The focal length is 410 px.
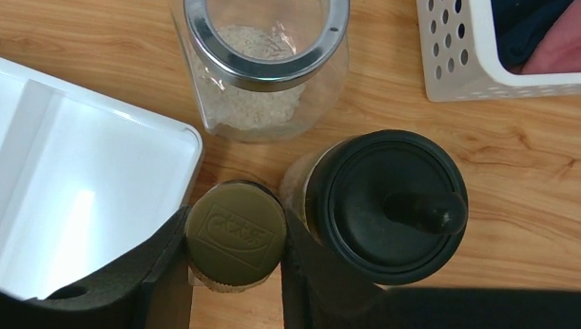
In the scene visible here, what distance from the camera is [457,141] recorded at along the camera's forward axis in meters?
0.289

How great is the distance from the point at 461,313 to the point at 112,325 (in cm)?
5.3

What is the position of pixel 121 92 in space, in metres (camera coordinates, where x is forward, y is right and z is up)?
(0.255, -0.109, 0.046)

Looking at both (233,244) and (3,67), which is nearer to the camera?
(233,244)

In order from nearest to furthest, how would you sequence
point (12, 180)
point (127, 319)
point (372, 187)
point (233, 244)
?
point (127, 319) → point (233, 244) → point (372, 187) → point (12, 180)

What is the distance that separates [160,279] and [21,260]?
0.204 meters

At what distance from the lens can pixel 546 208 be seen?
11.69 inches

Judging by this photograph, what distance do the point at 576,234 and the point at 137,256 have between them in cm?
31.1

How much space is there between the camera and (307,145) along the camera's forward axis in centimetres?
27.2

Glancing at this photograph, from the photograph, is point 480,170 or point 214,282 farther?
point 480,170

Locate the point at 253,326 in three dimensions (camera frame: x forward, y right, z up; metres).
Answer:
(0.260, -0.024, -0.104)

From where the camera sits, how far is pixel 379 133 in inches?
6.50

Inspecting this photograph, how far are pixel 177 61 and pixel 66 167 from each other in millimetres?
98

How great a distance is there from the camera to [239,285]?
110 millimetres

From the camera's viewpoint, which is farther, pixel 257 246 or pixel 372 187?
pixel 372 187

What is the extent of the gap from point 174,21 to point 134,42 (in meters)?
0.029

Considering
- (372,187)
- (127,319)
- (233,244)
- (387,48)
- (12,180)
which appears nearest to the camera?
(127,319)

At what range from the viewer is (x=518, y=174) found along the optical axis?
0.295 metres

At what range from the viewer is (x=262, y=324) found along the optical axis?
0.261m

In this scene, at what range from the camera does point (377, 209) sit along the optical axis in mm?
161

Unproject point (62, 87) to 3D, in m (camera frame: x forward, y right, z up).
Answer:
(0.210, -0.123, 0.041)

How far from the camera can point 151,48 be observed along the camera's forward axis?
0.852 ft

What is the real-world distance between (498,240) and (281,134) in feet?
0.541
